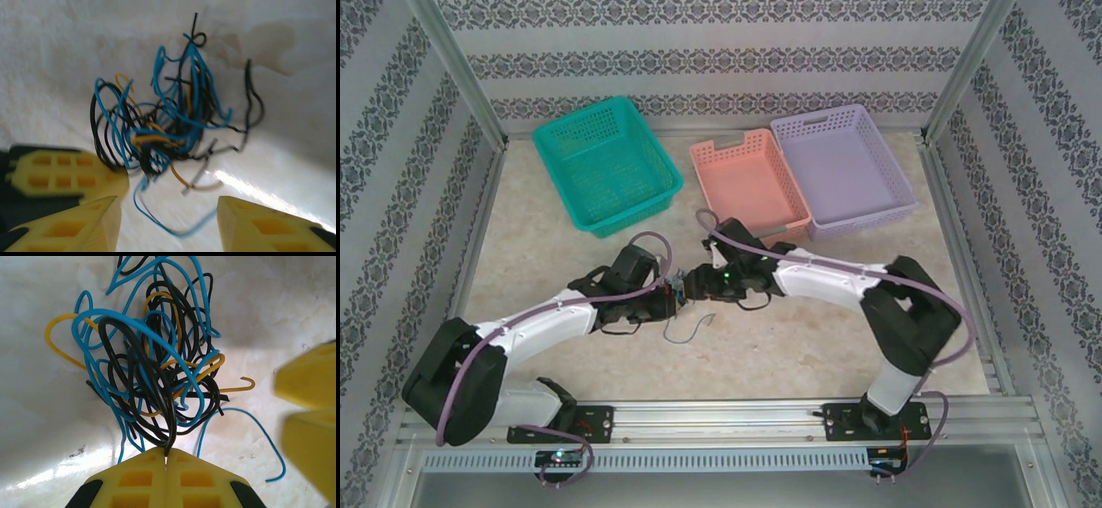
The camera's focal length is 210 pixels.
Query: Next: depth of the point at 322,305 minus depth of the point at 139,458. Report lengths in millimeters. Leave out the unit.
Result: 138
Query: Give me the range from the camera to the point at 281,296. Report lengths in millimeters. Leave out the unit.
Result: 185
Query: Does the point at 195,447 sit beyond the 200 millimetres mark from the camera?
Result: no
Query: depth of the point at 287,493
Report lengths in millimeters. Leave out the unit.
Result: 225
Query: How much distance lies between the point at 154,295 and the point at 287,493, point to point? Report lengths in millimeters. Leave out the unit.
Result: 246
Query: The point at 195,447 and the point at 164,424: distance? Report lengths in millimeters. Leave out the unit.
Result: 36
Query: farther from camera: the point at 164,424 or the point at 154,295?
Result: point at 164,424
